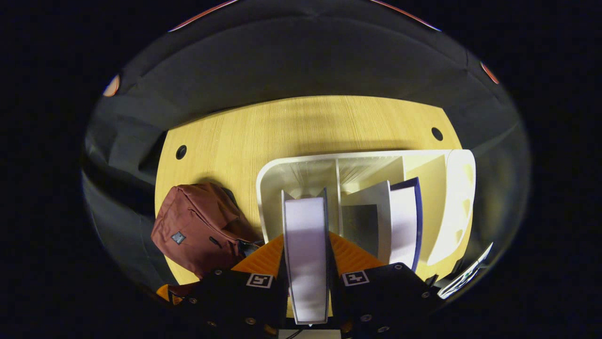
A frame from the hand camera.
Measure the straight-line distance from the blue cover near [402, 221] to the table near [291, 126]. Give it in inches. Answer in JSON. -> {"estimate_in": 14.0}
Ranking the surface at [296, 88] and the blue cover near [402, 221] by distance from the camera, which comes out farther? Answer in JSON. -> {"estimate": "surface at [296, 88]"}
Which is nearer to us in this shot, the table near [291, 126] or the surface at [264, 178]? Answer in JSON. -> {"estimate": "surface at [264, 178]"}
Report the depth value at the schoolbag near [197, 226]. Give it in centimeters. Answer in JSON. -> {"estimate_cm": 25.8}
